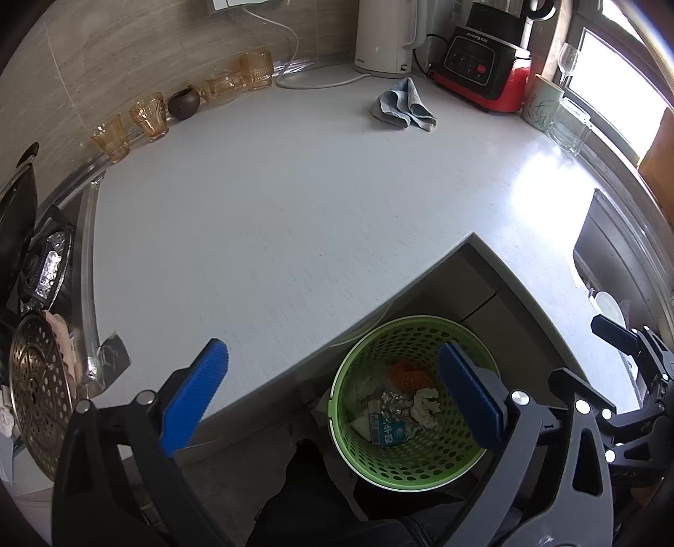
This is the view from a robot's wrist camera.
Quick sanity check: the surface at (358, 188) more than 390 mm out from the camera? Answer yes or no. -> No
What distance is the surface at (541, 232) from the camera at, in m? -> 0.260 m
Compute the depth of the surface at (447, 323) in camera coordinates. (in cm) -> 36.4 cm
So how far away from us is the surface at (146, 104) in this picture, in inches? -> 12.6 in
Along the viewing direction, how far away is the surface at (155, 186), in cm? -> 30.7 cm
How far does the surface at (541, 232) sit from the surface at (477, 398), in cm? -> 31.1 cm
